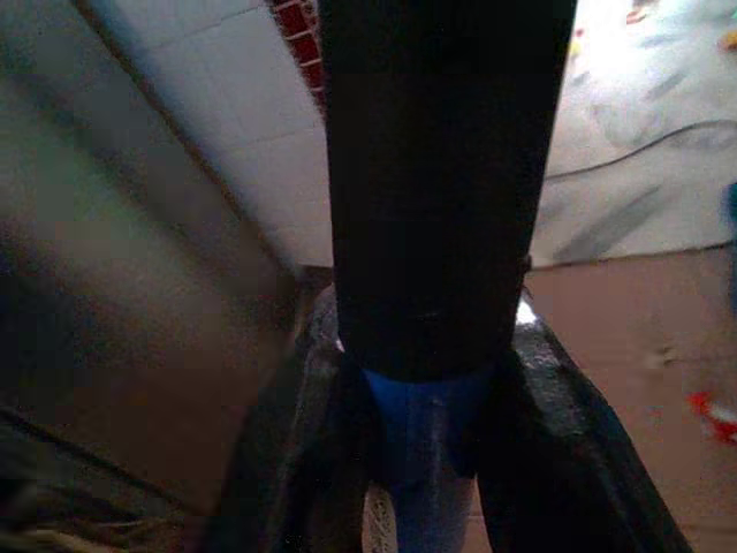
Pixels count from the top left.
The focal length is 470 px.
- For the log: distance between the point at 661,248 and the point at 640,149? Measure in cm. Just the number.
= 37.4
- Distance of the point at 661,248 from the lens? Measure in cm. Just the number.
= 102.0
- how about the point at 162,85, is it farther than 69 centimetres from the camera
Reply YES or NO.
= YES
- Which is closest to the camera between the point at 494,391 and the point at 699,396?
= point at 494,391
- Looking at this photo, is the point at 326,387 or the point at 233,177 farther from where the picture was taken?
= point at 233,177
- dist the point at 162,85 to the point at 494,391? Measure in cm. Just the number.
= 103.8
- Camera distance of the point at 640,149? Measure in cm. Just the number.
= 125.5
- Please compute the straight-line distance between the point at 233,177 and the point at 699,396. Measure in cm. Just the number.
= 101.7
